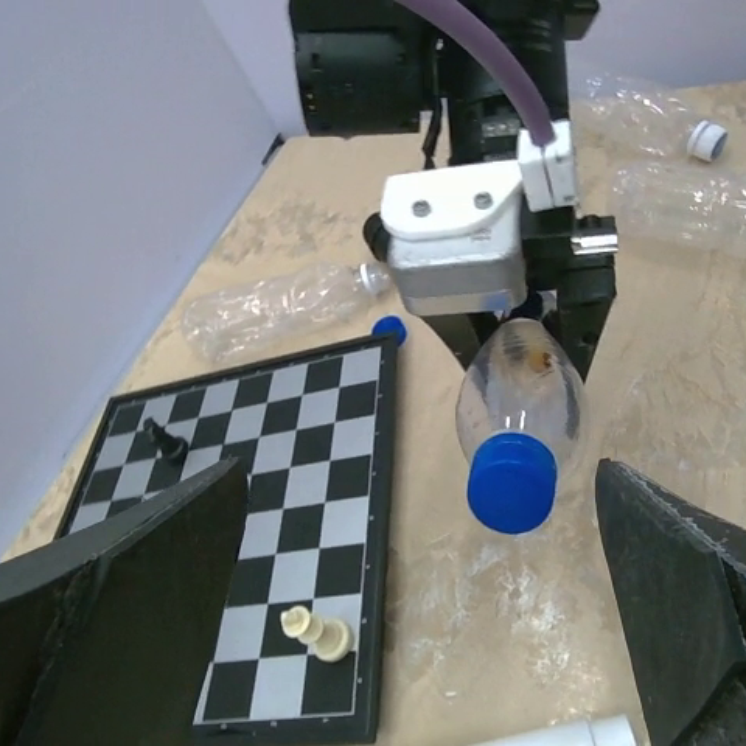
**Question:** Sliding the round blue plastic screw cap seen at (389, 325) toward the blue bottle cap seen at (513, 470)? Push it right or left, as the camera sees it?
**Answer:** Right.

**Question:** In a photo editor, should I drag the round blue plastic screw cap seen at (389, 325) left or right to bring it horizontally closer to the blue bottle cap seen at (513, 470)?
**Answer:** Right.

**Question:** With depth measured from the camera, does `depth(the blue bottle cap seen at (513, 470)) < depth(the round blue plastic screw cap seen at (389, 325))` hold?
**Answer:** Yes.

**Question:** Suppose the blue bottle cap seen at (513, 470) were placed in the round blue plastic screw cap seen at (389, 325)'s spot. Would it appear smaller in the camera image than it does now?
**Answer:** Yes.

**Question:** Using screen coordinates where y increases downward, is the dy needed to move a cursor from the round blue plastic screw cap seen at (389, 325) to the blue bottle cap seen at (513, 470) negative or positive?
**Answer:** Positive.

